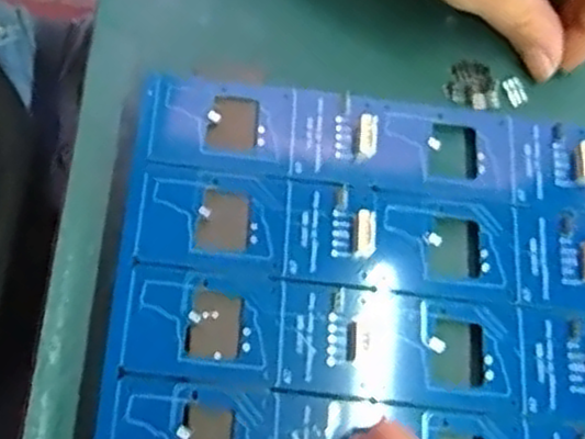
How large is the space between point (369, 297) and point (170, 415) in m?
0.085

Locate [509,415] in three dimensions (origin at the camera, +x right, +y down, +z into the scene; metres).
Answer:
(0.076, 0.069, 0.299)

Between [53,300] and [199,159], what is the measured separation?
7.9cm

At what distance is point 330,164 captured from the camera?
0.318 m

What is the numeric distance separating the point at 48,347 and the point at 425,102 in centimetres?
18.3

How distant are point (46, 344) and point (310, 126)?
0.438ft

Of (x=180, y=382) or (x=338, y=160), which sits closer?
(x=180, y=382)

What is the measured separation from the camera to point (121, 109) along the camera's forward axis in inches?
12.97

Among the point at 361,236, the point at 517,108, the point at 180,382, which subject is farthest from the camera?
the point at 517,108

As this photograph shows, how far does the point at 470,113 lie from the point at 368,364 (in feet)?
0.381

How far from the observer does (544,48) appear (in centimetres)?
34.3

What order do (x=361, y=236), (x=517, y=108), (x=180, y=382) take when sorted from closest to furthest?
(x=180, y=382)
(x=361, y=236)
(x=517, y=108)

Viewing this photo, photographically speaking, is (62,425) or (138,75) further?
(138,75)

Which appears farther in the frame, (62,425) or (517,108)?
(517,108)

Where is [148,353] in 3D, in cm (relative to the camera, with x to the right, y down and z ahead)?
(-5.1, 4.8, 28.0)

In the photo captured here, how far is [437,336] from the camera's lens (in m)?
0.306

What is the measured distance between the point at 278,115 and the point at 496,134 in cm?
9.0

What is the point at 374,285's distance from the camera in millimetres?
306

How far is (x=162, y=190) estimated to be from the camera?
298mm

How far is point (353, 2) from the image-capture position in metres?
0.369

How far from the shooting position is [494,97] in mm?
348

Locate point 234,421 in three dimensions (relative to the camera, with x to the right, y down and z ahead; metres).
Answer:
(-0.020, 0.070, 0.277)

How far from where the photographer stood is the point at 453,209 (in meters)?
0.322
